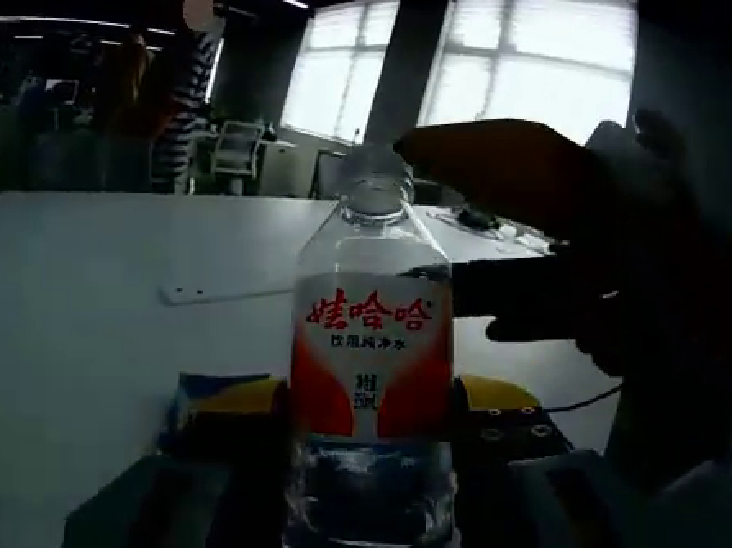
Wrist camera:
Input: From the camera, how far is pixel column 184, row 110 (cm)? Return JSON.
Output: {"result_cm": 105.6}
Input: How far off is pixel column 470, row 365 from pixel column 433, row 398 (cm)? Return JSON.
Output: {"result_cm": 47.0}
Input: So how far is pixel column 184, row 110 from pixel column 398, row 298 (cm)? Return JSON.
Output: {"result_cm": 132.8}
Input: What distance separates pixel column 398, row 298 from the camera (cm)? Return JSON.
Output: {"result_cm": 9.5}
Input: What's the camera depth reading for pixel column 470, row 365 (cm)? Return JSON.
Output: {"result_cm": 52.2}
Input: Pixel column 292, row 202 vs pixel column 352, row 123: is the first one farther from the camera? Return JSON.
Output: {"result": false}
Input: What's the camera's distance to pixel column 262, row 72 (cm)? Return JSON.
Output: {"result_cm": 458.1}
